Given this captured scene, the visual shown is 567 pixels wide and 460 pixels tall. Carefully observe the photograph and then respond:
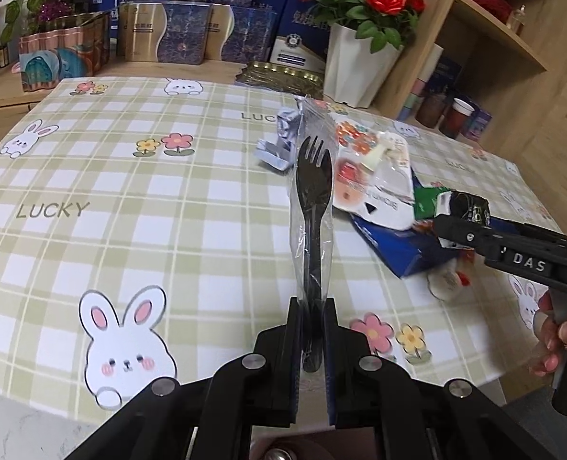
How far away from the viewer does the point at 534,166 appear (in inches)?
26.58

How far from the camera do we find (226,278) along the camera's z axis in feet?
0.785

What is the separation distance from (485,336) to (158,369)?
1.044 ft

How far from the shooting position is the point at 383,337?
9.15 inches

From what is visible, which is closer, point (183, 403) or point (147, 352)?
point (183, 403)

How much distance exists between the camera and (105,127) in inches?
13.48

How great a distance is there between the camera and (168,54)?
2.005 feet

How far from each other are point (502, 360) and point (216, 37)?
2.872 ft

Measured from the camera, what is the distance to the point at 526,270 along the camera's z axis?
0.434ft

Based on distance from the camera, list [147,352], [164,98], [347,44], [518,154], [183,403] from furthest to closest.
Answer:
1. [518,154]
2. [347,44]
3. [164,98]
4. [147,352]
5. [183,403]

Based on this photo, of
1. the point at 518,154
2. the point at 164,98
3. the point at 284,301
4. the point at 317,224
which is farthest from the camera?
the point at 518,154

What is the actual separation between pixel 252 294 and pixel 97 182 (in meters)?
0.211

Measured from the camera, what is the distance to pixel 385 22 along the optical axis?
44.9cm

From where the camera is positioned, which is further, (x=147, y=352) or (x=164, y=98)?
(x=164, y=98)

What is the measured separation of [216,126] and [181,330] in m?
0.298

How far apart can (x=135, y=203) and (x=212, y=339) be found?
6.23 inches

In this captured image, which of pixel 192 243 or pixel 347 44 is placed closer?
pixel 192 243

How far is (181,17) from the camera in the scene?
541 mm

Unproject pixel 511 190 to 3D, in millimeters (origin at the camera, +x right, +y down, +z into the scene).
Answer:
(563, -100, 567)

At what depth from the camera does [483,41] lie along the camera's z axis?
70.6 centimetres

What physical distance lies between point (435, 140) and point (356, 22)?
1.057 ft

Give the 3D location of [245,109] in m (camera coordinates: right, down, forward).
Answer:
(-0.065, -0.197, 0.452)

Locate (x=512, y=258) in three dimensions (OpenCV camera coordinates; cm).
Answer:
(13.9, 1.8, 14.0)
